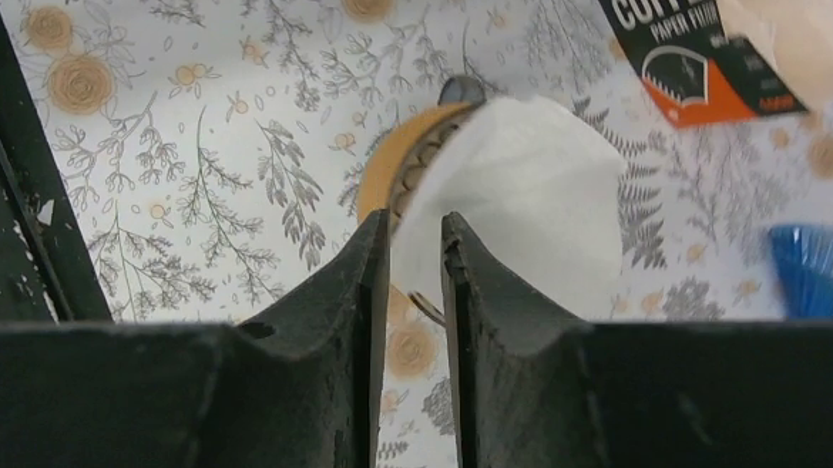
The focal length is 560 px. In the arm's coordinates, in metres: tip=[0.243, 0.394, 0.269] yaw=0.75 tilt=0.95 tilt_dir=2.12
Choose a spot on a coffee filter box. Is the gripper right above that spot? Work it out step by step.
Coffee filter box: at (732, 29)
Going straight down, the gripper lands at: (319, 197)
Error right in the image ≈ 0.231 m
Error up in the image ≈ 0.100 m
Image right, in the arm's axes = (cos(yaw), sin(yaw)) = (cos(0.75), sin(0.75)) = (0.732, 0.682)
Image up, in the arm's axes = (-sin(yaw), cos(yaw)) = (-0.682, 0.732)
Move = error right × image right + error up × image up = 0.231 × (0.732, 0.682) + 0.100 × (-0.682, 0.732) = (0.101, 0.231) m
Target = tip + move = (0.243, 0.394) + (0.101, 0.231) = (0.344, 0.625) m
Length of the move = √(0.101² + 0.231²) = 0.252 m
Lined up (within 0.02 m)? 0.252 ≥ 0.02, so no
